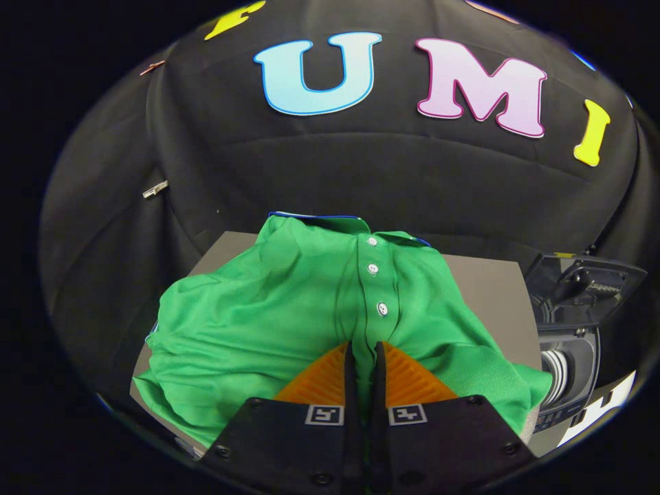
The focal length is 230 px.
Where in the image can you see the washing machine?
(571, 331)

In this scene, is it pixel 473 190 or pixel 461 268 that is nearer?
pixel 461 268

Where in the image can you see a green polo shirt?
(293, 309)

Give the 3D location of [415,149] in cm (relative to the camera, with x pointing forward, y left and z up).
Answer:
(50.1, -20.9, 29.5)

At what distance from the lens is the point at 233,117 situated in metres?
0.50

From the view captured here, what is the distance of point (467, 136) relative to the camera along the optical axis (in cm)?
43.0

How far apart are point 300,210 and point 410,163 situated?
1.233ft

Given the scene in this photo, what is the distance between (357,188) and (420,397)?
0.62 meters

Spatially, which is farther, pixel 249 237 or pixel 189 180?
pixel 189 180

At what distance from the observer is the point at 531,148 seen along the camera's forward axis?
1.229 ft

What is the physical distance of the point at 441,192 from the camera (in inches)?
22.62

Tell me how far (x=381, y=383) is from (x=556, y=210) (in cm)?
88.1

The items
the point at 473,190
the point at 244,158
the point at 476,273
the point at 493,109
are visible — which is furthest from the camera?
the point at 244,158

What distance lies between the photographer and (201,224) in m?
0.79

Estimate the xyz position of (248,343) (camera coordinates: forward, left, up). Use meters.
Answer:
(0.137, 0.060, -0.074)

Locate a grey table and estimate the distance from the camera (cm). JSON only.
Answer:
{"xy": [493, 288], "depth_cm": 16.7}

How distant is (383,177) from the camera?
0.58 meters

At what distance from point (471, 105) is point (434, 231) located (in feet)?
1.57

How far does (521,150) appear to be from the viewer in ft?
1.30

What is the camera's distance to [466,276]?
0.18m
